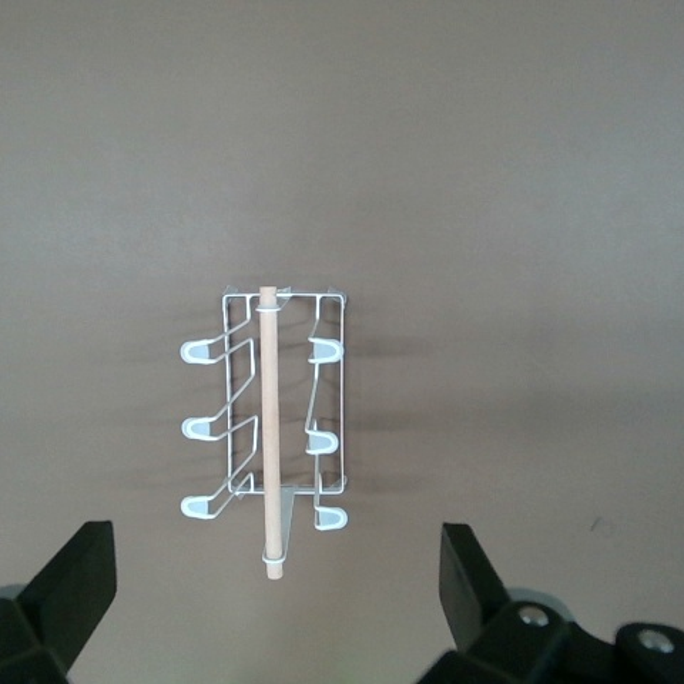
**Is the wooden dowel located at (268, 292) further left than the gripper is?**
Yes

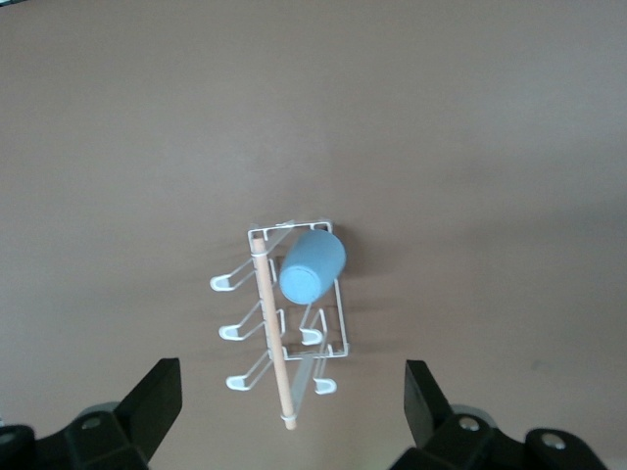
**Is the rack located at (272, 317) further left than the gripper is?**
Yes

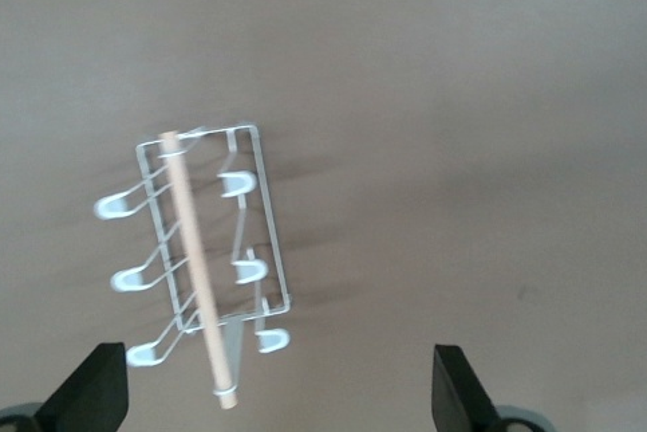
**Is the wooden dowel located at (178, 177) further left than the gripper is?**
Yes

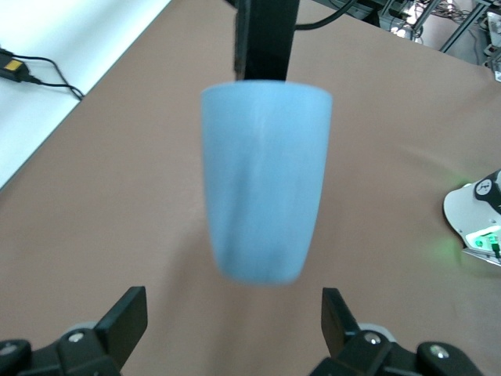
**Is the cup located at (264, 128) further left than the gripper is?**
No

